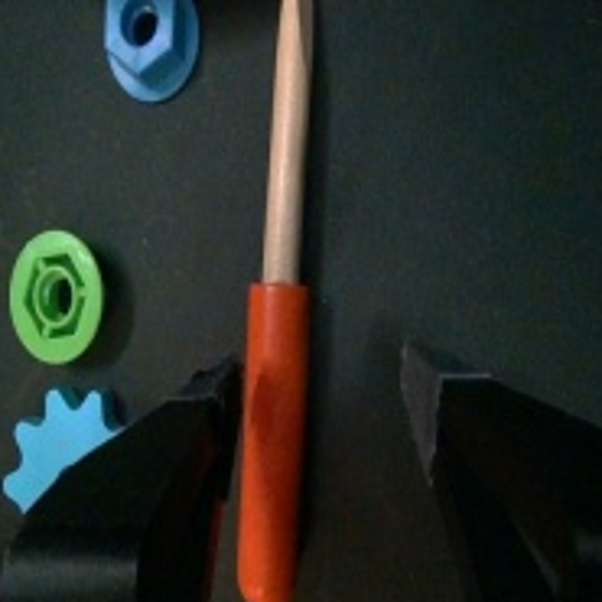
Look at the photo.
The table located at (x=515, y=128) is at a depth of 150 mm.
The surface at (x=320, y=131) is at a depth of 159 mm.
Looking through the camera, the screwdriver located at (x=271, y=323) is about 145 mm away.
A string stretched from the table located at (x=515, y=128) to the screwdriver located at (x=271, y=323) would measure 83 mm.
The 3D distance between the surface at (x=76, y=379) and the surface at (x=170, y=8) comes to 94 mm.
